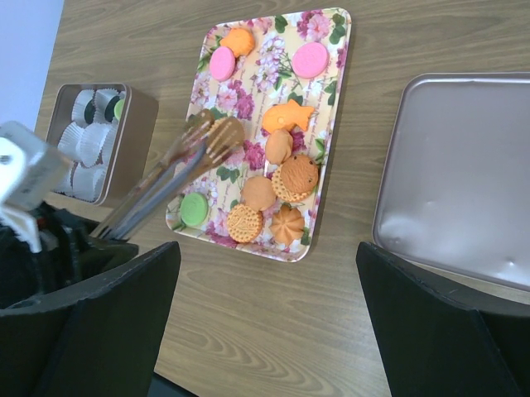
the cookie located at (258, 192) broader than 10 centimetres
[A] No [B] Yes
[A]
I want the one farther from the camera, the cookie located at (258, 192) or the grey lid located at (464, 182).
[A] the cookie [B] the grey lid
[A]
What's the length of the vector from the grey lid located at (464, 182) to the cookie located at (258, 192)?
[A] 158.5 centimetres [B] 40.6 centimetres [C] 20.5 centimetres [D] 80.2 centimetres
[C]
